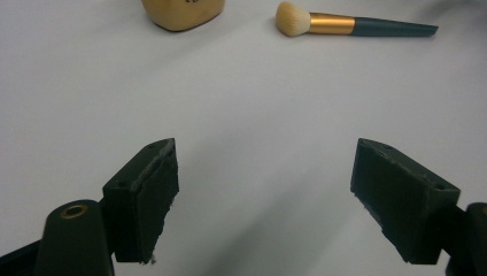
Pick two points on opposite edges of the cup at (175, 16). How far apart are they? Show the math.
Physical size ≈ 6.5 cm
Edge pixels: (148, 16), (215, 16)
Apparent size = 215 − 148 = 67 px
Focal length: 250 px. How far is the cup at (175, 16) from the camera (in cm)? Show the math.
Distance from the camera = focal length × physical size / apparent size = 250 × 6.5 / 67 = 24.3 cm
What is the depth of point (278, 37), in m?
0.251
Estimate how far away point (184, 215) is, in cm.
15.2
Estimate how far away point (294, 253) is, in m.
0.144
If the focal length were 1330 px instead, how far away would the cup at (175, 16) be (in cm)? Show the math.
Distance from the camera = focal length × physical size / apparent size = 1330 × 6.5 / 67 = 129.0 cm
